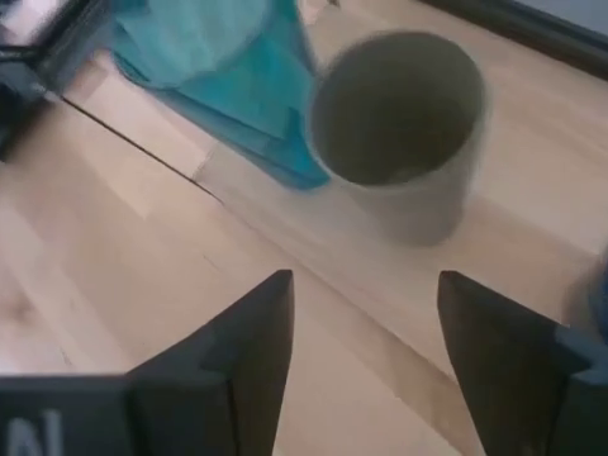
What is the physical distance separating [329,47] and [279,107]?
0.169 m

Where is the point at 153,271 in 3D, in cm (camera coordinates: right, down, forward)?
(-14.3, 4.2, 40.3)

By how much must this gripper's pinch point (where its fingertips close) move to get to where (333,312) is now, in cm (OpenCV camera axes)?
(0.8, 4.9, 22.3)

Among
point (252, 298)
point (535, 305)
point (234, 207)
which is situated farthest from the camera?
point (234, 207)

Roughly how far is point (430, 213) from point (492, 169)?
0.324ft

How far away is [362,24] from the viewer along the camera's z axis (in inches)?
14.10

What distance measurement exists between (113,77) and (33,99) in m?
0.105

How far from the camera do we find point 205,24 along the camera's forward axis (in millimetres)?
187

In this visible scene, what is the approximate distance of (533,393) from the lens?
0.203 feet

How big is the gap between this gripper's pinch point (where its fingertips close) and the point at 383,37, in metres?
0.132

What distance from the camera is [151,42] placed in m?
0.192

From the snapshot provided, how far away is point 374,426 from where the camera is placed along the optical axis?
0.295 metres

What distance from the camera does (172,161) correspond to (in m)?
0.439

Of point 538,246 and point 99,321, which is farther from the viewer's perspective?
point 99,321

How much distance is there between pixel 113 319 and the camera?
0.401m

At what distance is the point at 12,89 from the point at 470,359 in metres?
0.608

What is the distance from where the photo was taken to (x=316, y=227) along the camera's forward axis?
0.309m

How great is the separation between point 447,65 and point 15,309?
18.86 inches

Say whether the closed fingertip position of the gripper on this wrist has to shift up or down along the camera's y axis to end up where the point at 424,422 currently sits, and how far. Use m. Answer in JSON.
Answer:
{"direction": "down", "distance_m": 0.117}

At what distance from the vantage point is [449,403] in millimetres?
282

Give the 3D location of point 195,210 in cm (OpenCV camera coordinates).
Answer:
(-10.5, -1.7, 41.0)

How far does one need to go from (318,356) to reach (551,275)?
176mm

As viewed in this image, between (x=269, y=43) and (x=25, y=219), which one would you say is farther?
(x=25, y=219)

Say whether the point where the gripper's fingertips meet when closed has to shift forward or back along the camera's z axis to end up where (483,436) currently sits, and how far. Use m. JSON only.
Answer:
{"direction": "back", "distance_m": 0.030}

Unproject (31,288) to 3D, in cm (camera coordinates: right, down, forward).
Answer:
(-28.7, 6.3, 44.9)

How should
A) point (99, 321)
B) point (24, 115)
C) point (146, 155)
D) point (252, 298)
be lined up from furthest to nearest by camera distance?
point (24, 115) > point (146, 155) > point (99, 321) > point (252, 298)

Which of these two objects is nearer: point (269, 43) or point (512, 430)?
point (512, 430)
